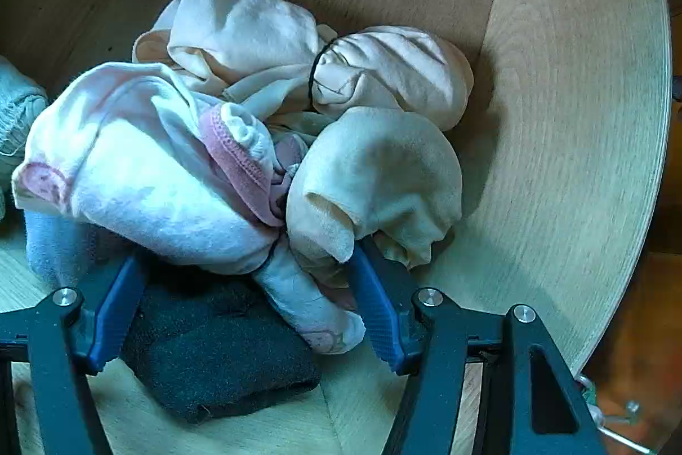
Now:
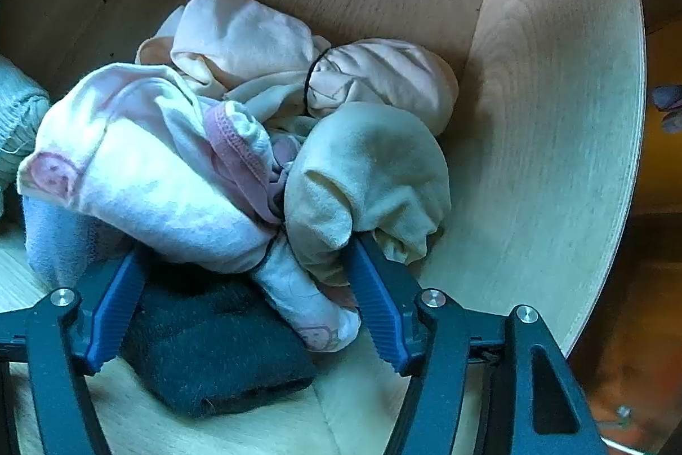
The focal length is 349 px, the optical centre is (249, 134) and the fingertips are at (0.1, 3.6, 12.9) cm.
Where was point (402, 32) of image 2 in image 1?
[413, 18]
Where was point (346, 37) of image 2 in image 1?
[354, 23]
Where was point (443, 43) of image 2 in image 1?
[456, 29]
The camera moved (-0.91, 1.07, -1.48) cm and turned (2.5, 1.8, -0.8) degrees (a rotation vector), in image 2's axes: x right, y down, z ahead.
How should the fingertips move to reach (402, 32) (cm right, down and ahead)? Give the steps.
Same point in image 1: (413, 18)
Lens distortion: too large to triangulate
Depth by eye ≈ 18.9 cm
Right of the camera ≈ 9.2 cm
Down from the camera ≈ -6.1 cm
From the fingertips = (right, down, depth) − fingertips = (9.2, -6.1, 18.9) − (0.1, 3.6, 12.9) = (9.1, -9.7, 6.0) cm
Between the fingers? no
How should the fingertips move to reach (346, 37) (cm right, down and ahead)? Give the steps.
Same point in image 1: (354, 23)
Lens distortion: small
Without the rotation = (354, 23) rotated by (-2.5, -1.8, 0.8) degrees = (342, 42)
Parallax in y = 42 − 37 = 5 px, too small to triangulate
Depth by eye ≈ 18.5 cm
Right of the camera ≈ 5.5 cm
Down from the camera ≈ -5.4 cm
From the fingertips = (right, down, depth) − fingertips = (5.5, -5.4, 18.5) − (0.1, 3.6, 12.9) = (5.4, -9.0, 5.6) cm
Between the fingers? no
